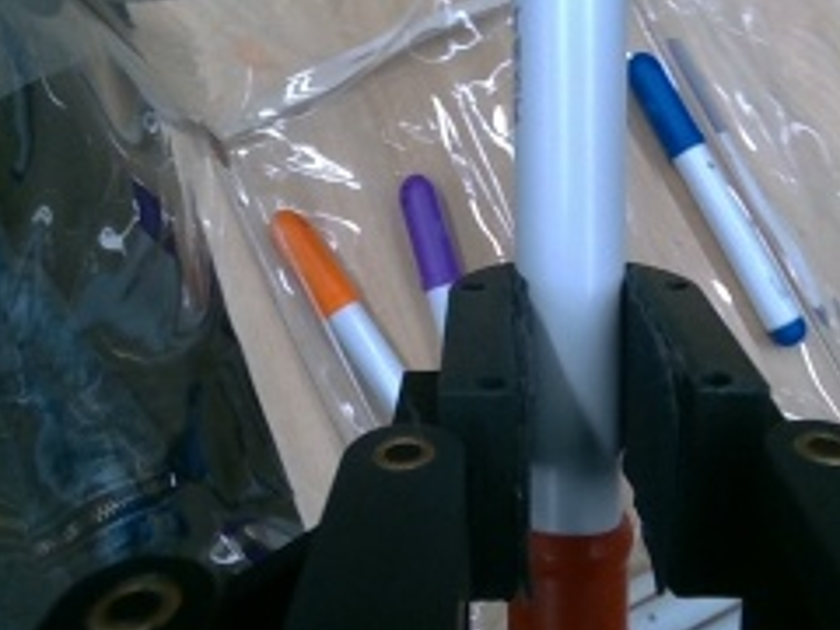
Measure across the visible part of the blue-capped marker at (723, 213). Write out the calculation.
Physical size ~ 13.6 cm
Edges: (635, 54), (797, 344)
Size in pixels = sqrt((797 - 635)**2 + (344 - 54)**2) = 332 px
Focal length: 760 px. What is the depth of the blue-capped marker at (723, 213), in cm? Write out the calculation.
Depth = focal length * physical size / size in pixels = 760 * 13.6 / 332 = 31.1 cm
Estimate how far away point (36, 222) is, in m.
0.326
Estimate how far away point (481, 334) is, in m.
0.092
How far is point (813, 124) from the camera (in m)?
0.331
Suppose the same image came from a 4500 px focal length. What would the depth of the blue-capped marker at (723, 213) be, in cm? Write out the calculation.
Depth = focal length * physical size / size in pixels = 4500 * 13.6 / 332 = 184.3 cm
